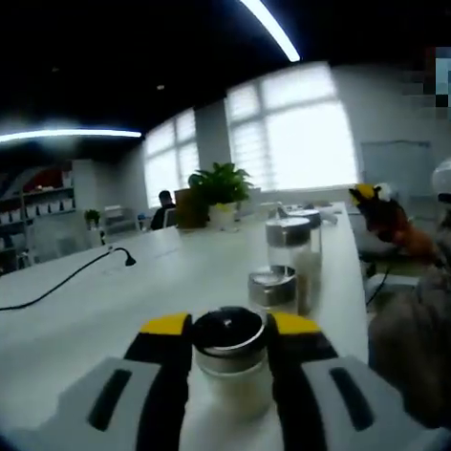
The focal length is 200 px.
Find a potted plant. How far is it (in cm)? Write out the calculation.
Position in the image: (222, 186)
Endpoints: (205, 203), (246, 179)
Span in pixels = √((246 − 205)² + (203 − 179)²) = 48 px
Real span ≈ 27.3 cm
Depth = focal length × real span ÷ span in pixels = 200 × 27.3 ÷ 48 = 113.8 cm
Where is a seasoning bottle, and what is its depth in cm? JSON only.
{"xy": [228, 334], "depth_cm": 9.4}
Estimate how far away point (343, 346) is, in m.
0.16
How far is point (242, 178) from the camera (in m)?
1.14
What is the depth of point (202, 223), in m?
1.22
